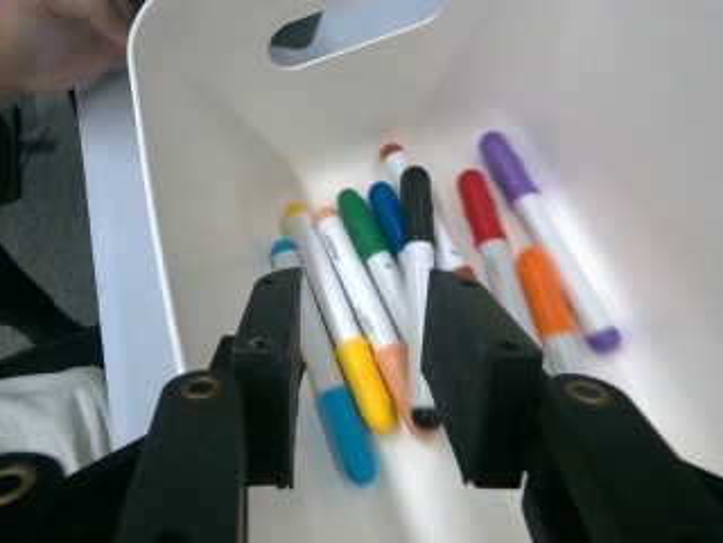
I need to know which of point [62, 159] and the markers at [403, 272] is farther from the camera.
point [62, 159]

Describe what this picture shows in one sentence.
A black two-jawed gripper reaches into a white bin holding a loose group of capped markers in various colours, with part of a person's hand visible at the upper left.

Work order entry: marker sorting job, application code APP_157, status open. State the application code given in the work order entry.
APP_157

